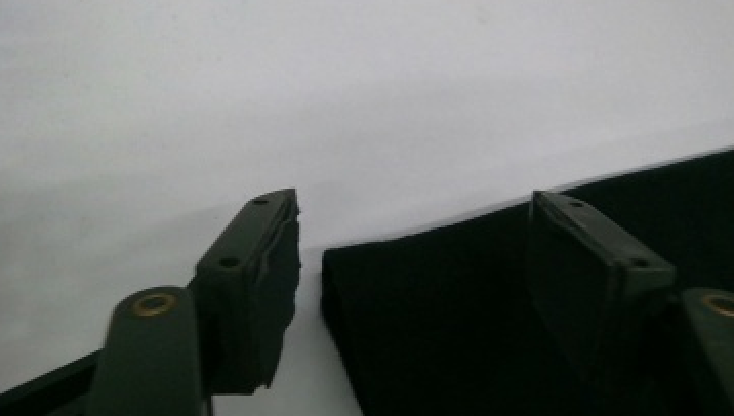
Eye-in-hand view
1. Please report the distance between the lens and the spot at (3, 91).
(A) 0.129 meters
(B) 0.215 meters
(A) 0.129 meters
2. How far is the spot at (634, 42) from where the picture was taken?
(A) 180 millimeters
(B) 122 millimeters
(A) 180 millimeters
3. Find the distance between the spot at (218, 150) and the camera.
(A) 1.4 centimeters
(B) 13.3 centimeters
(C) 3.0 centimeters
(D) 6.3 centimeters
(B) 13.3 centimeters
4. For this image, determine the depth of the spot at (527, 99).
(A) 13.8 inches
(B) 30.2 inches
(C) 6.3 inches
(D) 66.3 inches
(C) 6.3 inches
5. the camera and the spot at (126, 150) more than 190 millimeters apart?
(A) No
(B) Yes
(A) No
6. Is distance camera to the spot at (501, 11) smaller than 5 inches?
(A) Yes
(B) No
(B) No
